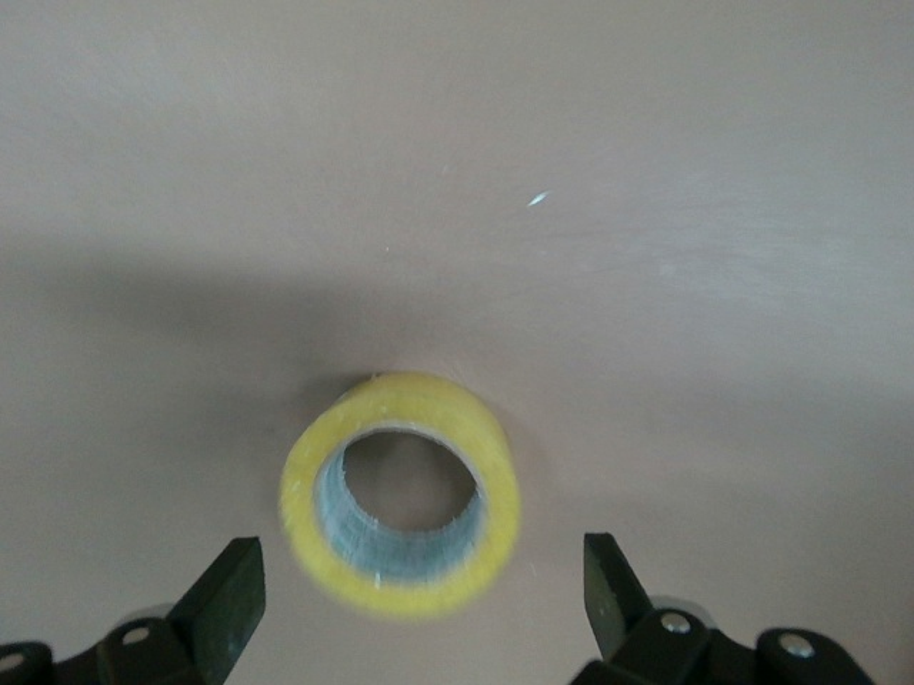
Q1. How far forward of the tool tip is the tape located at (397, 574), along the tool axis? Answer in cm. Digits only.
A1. 7.3

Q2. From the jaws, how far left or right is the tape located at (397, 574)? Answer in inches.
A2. 0.6 left

